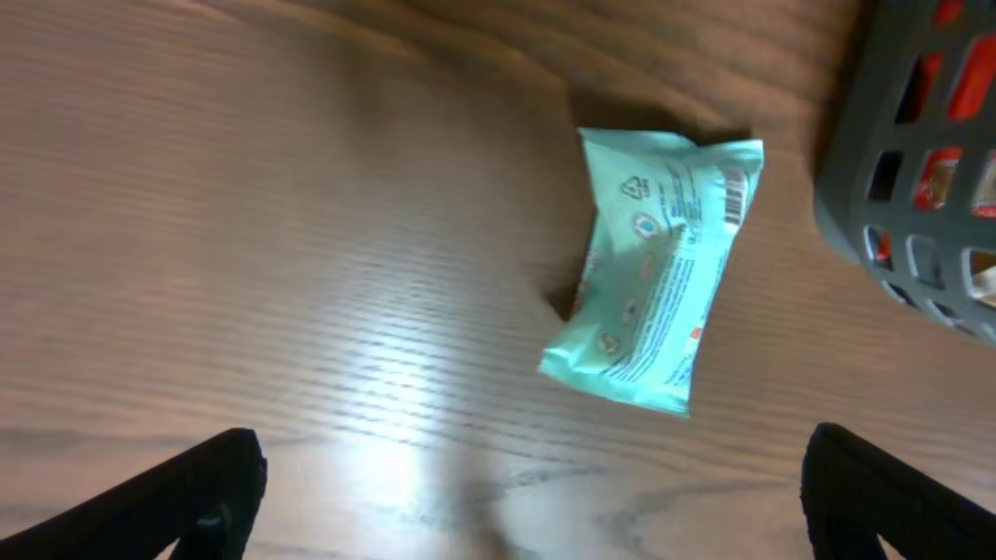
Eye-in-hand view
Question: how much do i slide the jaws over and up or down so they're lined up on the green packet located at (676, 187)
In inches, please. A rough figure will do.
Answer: 3 inches right and 1 inch up

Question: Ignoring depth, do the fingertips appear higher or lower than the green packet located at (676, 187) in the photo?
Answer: lower

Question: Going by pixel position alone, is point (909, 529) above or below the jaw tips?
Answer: below

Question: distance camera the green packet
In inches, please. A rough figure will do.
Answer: 8 inches

